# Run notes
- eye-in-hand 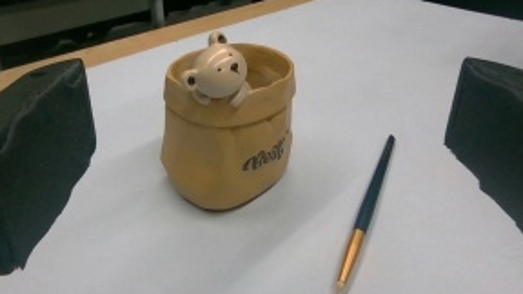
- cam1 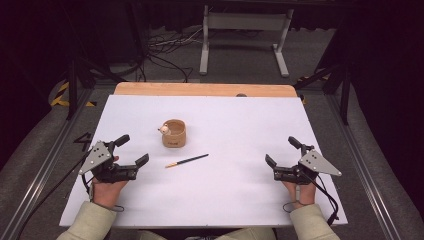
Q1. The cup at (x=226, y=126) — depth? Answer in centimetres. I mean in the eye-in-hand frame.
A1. 21.0 cm

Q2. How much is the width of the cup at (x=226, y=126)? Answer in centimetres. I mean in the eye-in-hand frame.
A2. 7.5 cm

